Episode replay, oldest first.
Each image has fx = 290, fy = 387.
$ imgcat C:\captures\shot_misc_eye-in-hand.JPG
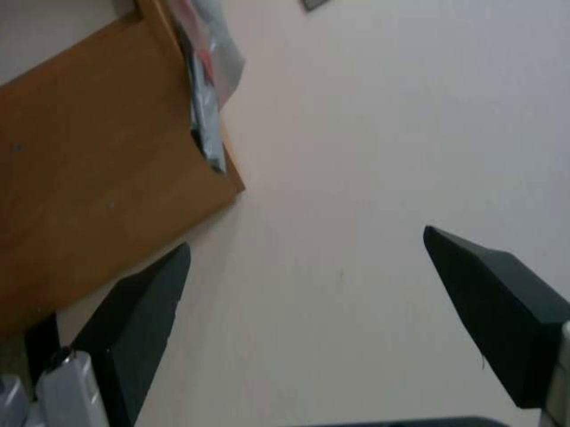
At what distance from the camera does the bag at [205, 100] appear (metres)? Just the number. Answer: 0.277
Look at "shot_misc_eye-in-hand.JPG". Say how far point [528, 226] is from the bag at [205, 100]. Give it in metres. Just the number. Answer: 0.520
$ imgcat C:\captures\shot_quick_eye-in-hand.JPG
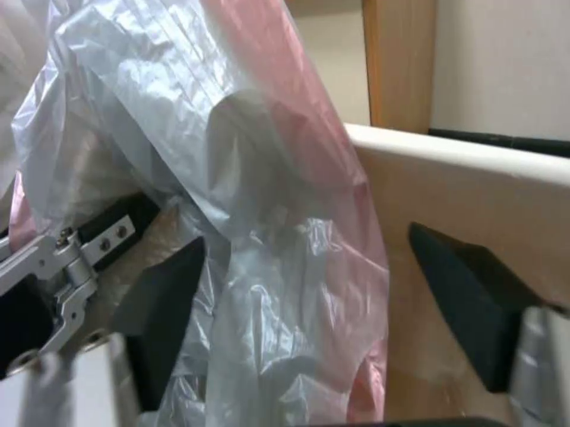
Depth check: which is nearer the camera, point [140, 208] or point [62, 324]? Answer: point [62, 324]
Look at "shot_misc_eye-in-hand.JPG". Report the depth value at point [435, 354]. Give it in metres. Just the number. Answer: 0.446
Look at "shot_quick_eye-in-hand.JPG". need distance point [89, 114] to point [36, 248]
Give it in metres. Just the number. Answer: 0.054
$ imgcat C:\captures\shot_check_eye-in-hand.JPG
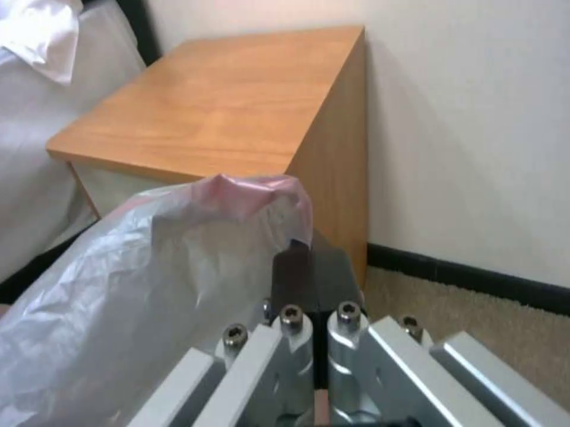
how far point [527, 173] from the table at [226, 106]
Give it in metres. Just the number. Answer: 0.519
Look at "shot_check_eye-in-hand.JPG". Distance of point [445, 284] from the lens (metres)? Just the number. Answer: 0.637
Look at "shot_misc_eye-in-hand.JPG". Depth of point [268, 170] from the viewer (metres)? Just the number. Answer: 0.545
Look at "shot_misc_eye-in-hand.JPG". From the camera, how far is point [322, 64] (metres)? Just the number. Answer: 0.580
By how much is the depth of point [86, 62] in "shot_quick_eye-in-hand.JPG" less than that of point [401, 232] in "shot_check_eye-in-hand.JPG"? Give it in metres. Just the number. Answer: 0.562
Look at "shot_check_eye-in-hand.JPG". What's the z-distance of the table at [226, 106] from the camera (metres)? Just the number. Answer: 0.369
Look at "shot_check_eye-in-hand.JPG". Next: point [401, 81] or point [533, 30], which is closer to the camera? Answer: point [533, 30]
